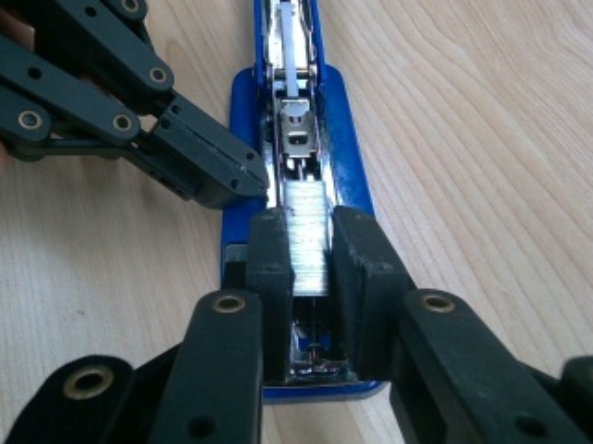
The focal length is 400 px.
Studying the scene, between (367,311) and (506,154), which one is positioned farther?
(506,154)

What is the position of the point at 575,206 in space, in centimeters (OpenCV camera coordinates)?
(11.1, -0.6, 16.5)

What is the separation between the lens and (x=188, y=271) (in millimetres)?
148

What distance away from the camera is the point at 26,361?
0.435ft

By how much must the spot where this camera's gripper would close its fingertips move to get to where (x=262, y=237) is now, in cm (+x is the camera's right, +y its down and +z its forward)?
(-1.0, -0.3, -3.0)

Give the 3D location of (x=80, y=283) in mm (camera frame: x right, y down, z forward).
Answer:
(-80, 23, 144)

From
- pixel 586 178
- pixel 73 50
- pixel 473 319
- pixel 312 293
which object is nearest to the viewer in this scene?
pixel 473 319

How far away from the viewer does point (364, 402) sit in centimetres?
13.2

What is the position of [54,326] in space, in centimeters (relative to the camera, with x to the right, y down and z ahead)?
(-8.6, 3.7, 13.8)

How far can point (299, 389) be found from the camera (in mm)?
114

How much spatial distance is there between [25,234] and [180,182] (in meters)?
0.077

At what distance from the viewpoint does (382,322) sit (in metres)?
0.075

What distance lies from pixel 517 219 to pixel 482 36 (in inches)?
3.93

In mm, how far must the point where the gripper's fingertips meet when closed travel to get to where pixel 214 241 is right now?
54

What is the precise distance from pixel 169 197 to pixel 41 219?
0.167 ft

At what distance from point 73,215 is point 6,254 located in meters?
0.028

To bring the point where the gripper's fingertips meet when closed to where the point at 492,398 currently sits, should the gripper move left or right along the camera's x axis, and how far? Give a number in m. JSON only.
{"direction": "right", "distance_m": 0.021}

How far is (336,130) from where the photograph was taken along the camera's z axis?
160 mm

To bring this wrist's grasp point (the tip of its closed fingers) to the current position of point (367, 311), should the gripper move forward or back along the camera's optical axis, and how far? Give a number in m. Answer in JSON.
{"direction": "back", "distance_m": 0.039}

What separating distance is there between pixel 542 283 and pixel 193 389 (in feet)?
0.471

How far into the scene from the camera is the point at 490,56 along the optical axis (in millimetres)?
197

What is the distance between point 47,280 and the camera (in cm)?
14.4

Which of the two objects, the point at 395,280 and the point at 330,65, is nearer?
the point at 395,280

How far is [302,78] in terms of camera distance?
0.481ft

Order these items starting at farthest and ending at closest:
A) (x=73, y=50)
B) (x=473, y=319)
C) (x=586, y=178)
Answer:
(x=586, y=178) → (x=73, y=50) → (x=473, y=319)

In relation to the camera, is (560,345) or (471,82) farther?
(471,82)

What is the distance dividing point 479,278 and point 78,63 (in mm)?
154
